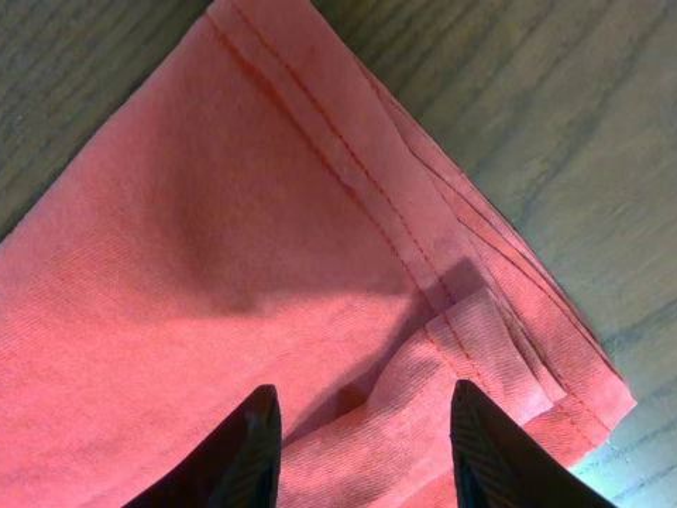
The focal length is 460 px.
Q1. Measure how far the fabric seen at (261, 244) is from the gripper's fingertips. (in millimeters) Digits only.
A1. 53

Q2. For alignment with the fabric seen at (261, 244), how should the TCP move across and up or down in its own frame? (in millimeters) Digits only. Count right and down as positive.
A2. -27, -22

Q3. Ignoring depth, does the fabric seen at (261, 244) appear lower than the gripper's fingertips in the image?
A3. no

